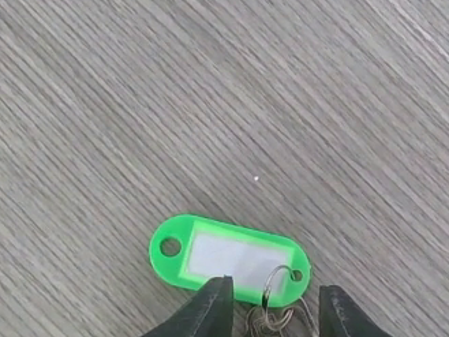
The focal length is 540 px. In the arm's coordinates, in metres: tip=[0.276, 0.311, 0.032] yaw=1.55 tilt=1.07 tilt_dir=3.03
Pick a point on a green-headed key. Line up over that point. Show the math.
Green-headed key: pixel (193, 248)
Where the gripper would land: (266, 302)
Gap right in the picture ≈ -0.021 m
Gap up in the picture ≈ 0.016 m
Picture right, in the arm's axes = (cos(yaw), sin(yaw)) = (cos(1.55), sin(1.55)) = (0.021, 1.000)
Picture up, in the arm's axes = (-sin(yaw), cos(yaw)) = (-1.000, 0.021)
Move = gap right × picture right + gap up × picture up = -0.021 × (0.021, 1.000) + 0.016 × (-1.000, 0.021) = (-0.016, -0.021) m
Goal = tip + move = (0.276, 0.311) + (-0.016, -0.021) = (0.260, 0.290) m
Length of the move = √((-0.016)² + (-0.021)²) = 0.026 m
Lined up before the move (within 0.02 m)? 0.026 ≥ 0.02, so no
